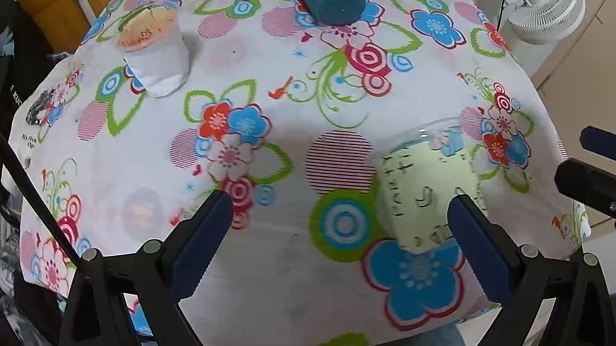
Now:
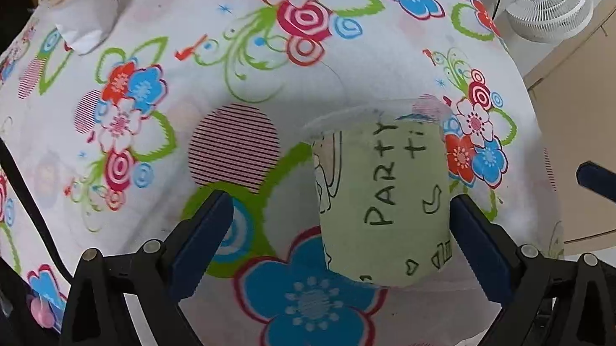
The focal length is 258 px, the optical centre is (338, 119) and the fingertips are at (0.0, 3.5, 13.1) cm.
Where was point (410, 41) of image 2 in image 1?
[447, 68]
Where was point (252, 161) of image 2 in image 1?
[358, 170]
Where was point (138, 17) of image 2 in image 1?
[215, 63]
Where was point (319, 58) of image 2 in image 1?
[389, 90]
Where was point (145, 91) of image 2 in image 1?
[249, 126]
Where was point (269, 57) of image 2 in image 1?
[351, 92]
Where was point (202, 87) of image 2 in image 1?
[303, 119]
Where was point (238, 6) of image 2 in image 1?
[311, 51]
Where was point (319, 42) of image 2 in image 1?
[384, 77]
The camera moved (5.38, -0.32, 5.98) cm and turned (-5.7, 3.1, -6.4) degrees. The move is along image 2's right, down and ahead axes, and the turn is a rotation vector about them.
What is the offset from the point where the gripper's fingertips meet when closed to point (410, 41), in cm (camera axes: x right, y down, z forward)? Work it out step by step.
Same point in image 1: (447, 68)
Lens distortion: too large to triangulate
Depth: about 21.7 cm
Right of the camera: about 6.4 cm
Down from the camera: about -6.9 cm
Offset = (right, down, depth) - fingertips = (6.4, -6.9, 21.7) - (0.0, 3.5, 13.1) = (6.4, -10.4, 8.6) cm
If I closed now, would that point be between the fingertips? no
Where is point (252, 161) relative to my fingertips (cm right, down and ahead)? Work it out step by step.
Same point in image 1: (358, 170)
Lens distortion: small
Without the rotation = (358, 170) rotated by (5.7, -3.1, 6.4) degrees = (340, 145)
Shift in x = 340 - 252 = 88 px
Pixels from centre = 340 - 338 = 2 px
Depth = (focal length * move right - pixels from centre * move ahead) / shift = (258 * 5.38 - 2 * 5.98) / 88 = (1388.04 - 11.96) / 88 = 1376.08 / 88 = 15.6 cm
Right of the camera: about -5.5 cm
Down from the camera: about 2.7 cm
Offset = (right, down, depth) - fingertips = (-5.5, 2.7, 15.6) - (0.0, 3.5, 13.1) = (-5.5, -0.8, 2.5) cm
If I closed now, would that point be between the fingertips? no
